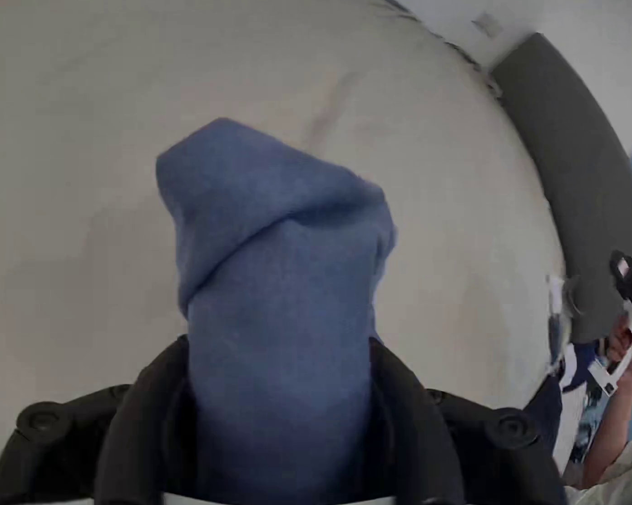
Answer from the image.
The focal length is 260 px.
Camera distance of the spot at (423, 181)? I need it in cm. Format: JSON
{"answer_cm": 33.5}
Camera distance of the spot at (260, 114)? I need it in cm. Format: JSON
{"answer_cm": 23.1}
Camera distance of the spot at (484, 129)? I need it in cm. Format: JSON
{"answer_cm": 59.4}
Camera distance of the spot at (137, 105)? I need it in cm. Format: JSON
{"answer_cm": 17.0}
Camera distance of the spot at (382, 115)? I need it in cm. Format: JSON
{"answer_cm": 33.4}
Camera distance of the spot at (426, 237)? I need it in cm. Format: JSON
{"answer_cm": 30.4}
